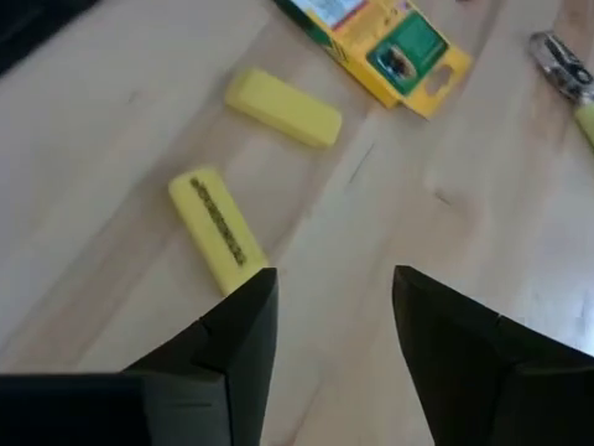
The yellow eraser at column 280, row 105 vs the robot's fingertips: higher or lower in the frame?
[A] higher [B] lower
[A]
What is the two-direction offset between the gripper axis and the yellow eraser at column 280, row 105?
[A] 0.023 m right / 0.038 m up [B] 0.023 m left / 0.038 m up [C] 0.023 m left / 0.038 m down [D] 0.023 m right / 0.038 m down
[B]
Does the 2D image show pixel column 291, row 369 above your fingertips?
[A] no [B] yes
[A]
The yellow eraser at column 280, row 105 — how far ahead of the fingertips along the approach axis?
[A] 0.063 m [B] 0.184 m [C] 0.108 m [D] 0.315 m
[C]
